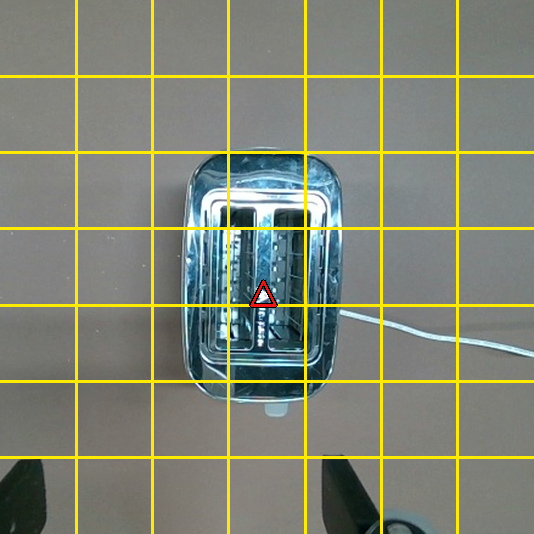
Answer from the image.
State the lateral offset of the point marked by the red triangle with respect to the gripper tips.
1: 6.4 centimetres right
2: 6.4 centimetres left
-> 1
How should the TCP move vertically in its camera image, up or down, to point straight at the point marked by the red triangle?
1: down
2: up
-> 2
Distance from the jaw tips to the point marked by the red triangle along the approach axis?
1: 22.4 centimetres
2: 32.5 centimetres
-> 2
